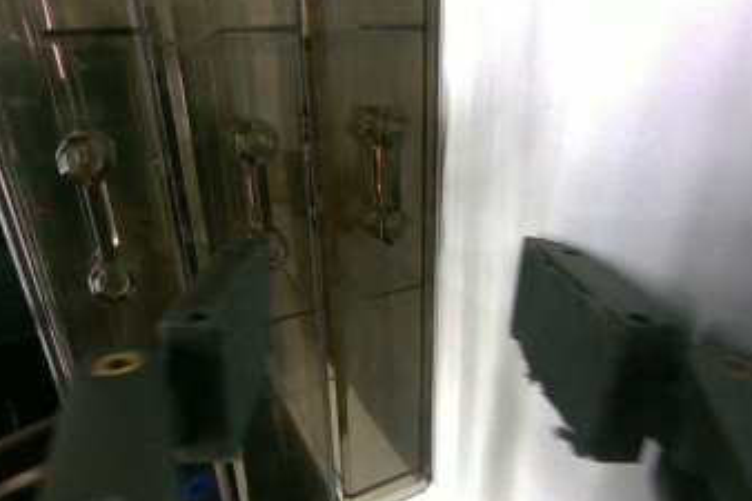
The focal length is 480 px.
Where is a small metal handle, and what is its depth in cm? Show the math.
Position in the image: (383, 123)
Endpoints: (382, 107), (385, 241)
Apparent span = √((385 − 382)² + (241 − 107)²) = 134 px
Actual span ≈ 3.5 cm
Depth = focal length × actual span / apparent span = 480 × 3.5 / 134 = 12.5 cm
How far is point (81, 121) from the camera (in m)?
0.10
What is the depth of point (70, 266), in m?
0.09
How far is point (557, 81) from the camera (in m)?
0.09
